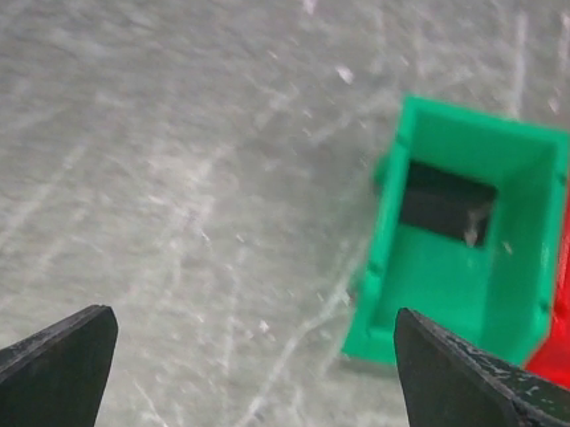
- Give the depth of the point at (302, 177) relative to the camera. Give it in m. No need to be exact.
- 0.43 metres.
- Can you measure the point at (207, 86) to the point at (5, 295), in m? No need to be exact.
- 0.23 metres.
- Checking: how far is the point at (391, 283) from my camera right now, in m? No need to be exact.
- 0.41 metres.
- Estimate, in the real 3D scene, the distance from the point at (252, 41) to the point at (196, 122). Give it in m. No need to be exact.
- 0.09 metres.
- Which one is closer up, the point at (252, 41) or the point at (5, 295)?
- The point at (5, 295).
